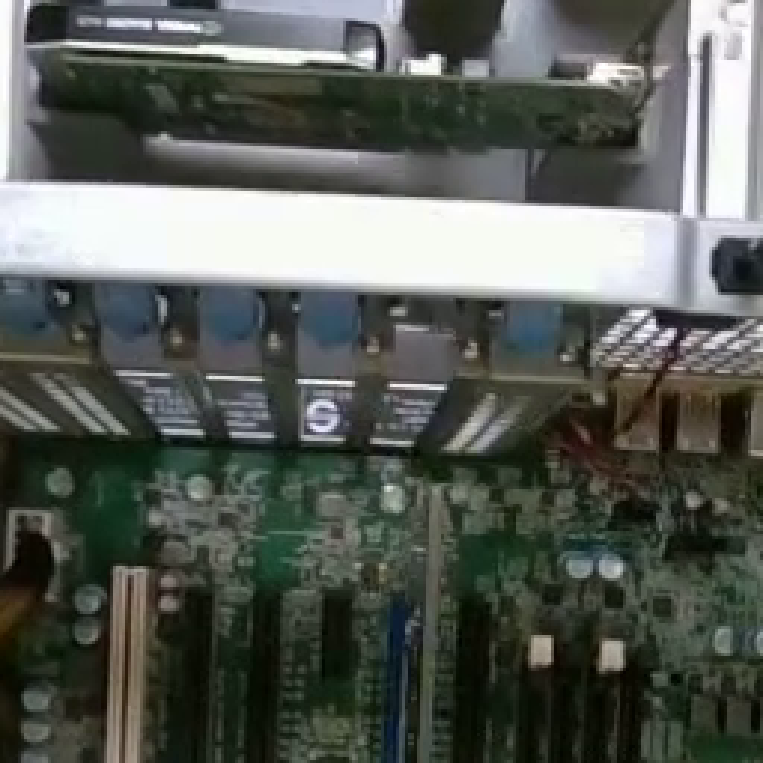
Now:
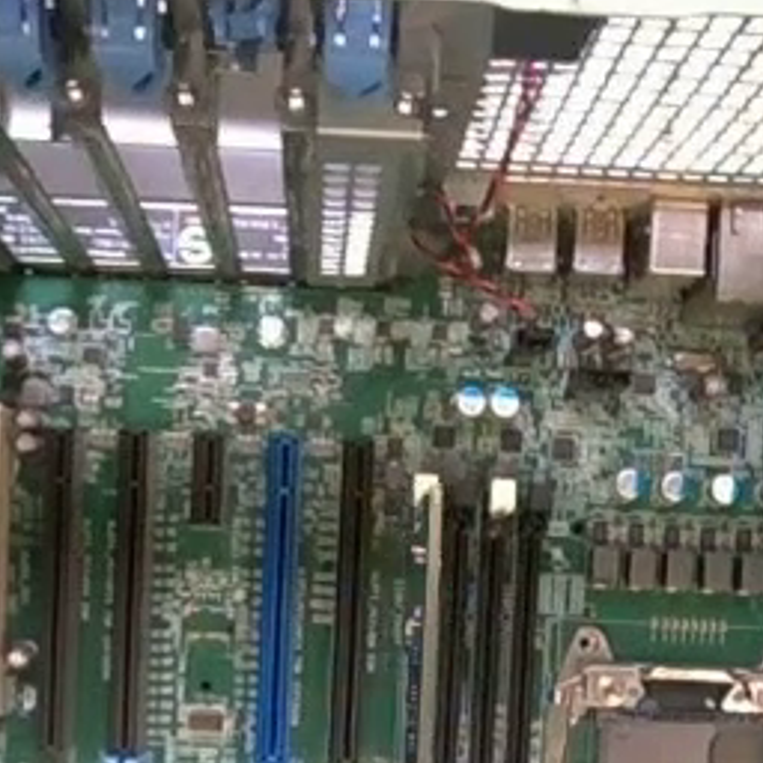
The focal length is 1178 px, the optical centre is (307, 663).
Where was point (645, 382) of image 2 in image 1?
[737, 545]
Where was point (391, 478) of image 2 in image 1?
[503, 632]
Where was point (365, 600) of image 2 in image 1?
[480, 746]
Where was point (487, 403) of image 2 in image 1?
[594, 567]
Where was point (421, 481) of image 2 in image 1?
[536, 641]
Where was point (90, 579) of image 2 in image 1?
[223, 725]
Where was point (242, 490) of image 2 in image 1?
[365, 643]
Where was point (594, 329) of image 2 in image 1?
[694, 500]
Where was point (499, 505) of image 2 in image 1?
[607, 664]
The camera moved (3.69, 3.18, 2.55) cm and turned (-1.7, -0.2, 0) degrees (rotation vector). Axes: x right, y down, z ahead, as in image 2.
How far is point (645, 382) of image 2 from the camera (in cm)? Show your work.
Same point in image 1: (737, 545)
Lens distortion: small
Without the rotation = (737, 545) rotated by (1.7, 0.2, 0) degrees = (743, 509)
Shift in y = 509 - 382 = 127 px
Pixels from centre = 509 - 663 = -154 px
Depth = (focal length * move down - pixels from centre * move ahead) / shift = (1178 * 3.18 - (-154) * 2.55) / 127 = (3746.04 - (-392.7)) / 127 = 4138.74 / 127 = 32.6 cm
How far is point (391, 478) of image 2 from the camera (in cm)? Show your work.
Same point in image 1: (503, 632)
Lens distortion: small
Without the rotation = (503, 632) rotated by (1.7, 0.2, 0) degrees = (507, 597)
Shift in y = 597 - 478 = 119 px
Pixels from centre = 597 - 663 = -66 px
Depth = (focal length * move down - pixels from centre * move ahead) / shift = (1178 * 3.18 - (-66) * 2.55) / 119 = (3746.04 - (-168.3)) / 119 = 3914.34 / 119 = 32.9 cm
